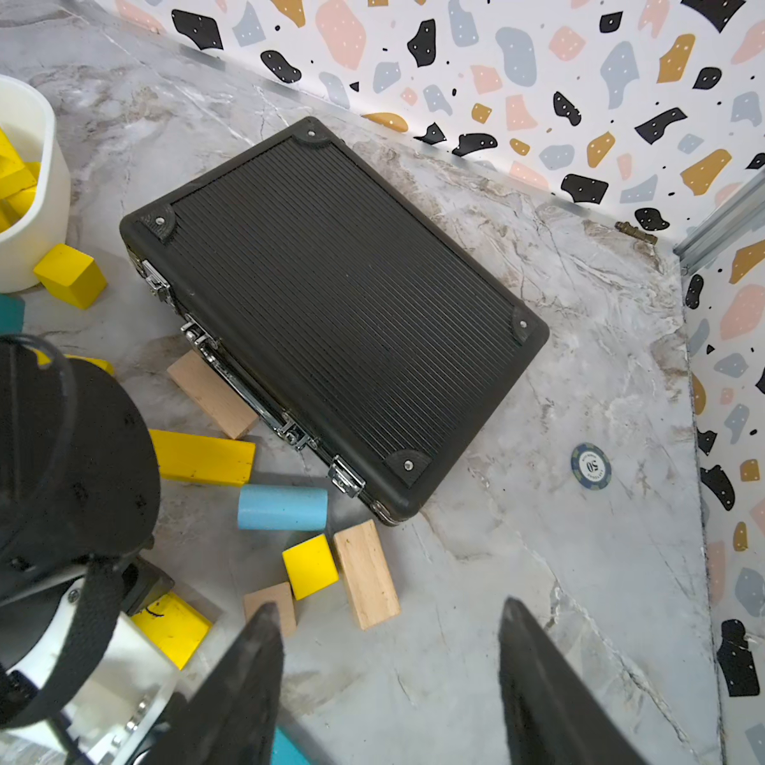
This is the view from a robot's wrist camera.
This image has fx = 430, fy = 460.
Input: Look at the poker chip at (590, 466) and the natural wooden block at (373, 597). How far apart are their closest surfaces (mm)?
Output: 198
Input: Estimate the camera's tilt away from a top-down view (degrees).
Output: 27
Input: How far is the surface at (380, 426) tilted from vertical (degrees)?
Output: 88
